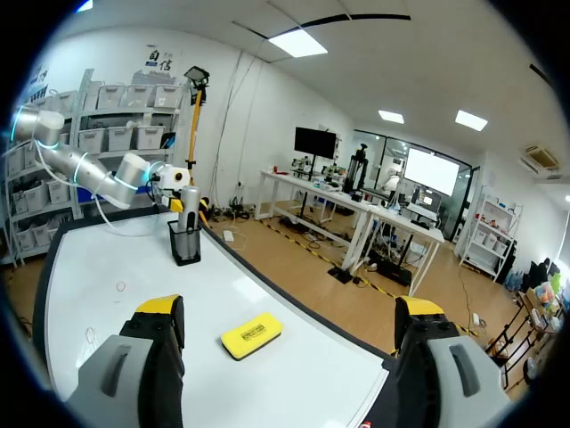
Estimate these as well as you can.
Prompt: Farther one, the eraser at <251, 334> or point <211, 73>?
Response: point <211, 73>

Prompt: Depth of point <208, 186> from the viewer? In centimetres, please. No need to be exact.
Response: 259 centimetres

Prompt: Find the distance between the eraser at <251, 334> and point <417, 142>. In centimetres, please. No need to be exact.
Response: 609 centimetres

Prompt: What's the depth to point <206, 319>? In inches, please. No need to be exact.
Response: 12 inches

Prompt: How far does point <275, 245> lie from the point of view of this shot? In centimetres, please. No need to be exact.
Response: 223 centimetres

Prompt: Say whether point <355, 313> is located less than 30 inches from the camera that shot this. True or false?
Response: false

